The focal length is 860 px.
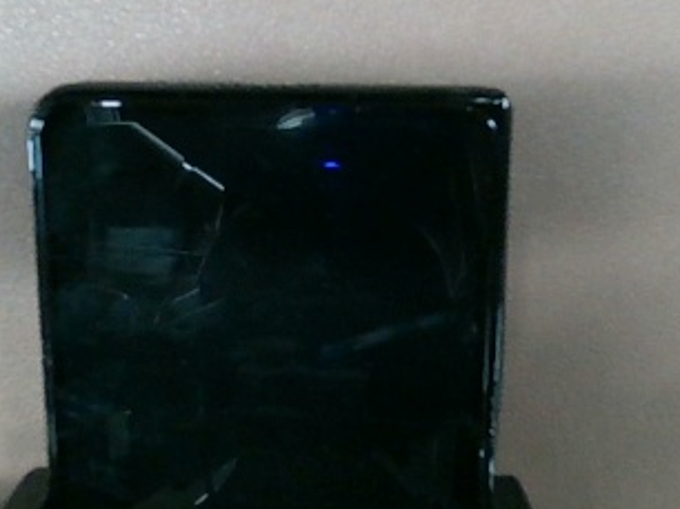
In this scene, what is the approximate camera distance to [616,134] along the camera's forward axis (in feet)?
0.478

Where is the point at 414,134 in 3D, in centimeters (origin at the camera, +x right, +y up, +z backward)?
(1.0, 1.7, -12.1)

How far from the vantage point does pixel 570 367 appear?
155mm

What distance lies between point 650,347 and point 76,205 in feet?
0.333

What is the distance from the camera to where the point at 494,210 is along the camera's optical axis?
125mm

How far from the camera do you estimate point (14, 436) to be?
145 millimetres

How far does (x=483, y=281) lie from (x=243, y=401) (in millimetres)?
40

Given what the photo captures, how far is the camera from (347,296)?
0.128m

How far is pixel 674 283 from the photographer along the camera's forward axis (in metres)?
0.154

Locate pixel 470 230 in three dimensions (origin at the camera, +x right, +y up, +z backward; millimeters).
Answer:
(19, 4, -125)

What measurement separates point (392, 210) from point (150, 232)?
35 mm

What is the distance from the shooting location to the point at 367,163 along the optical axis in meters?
0.122

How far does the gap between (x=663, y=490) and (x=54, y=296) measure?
11.4cm

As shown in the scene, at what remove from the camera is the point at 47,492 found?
14.0cm

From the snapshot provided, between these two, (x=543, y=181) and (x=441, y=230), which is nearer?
(x=441, y=230)

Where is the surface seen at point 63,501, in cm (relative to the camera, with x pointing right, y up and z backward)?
(-4.3, -3.8, -13.6)

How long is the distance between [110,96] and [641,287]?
96 mm

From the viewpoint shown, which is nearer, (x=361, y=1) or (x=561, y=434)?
(x=361, y=1)

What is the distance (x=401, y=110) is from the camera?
120mm

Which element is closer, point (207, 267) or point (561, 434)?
point (207, 267)

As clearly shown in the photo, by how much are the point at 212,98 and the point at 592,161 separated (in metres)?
0.067
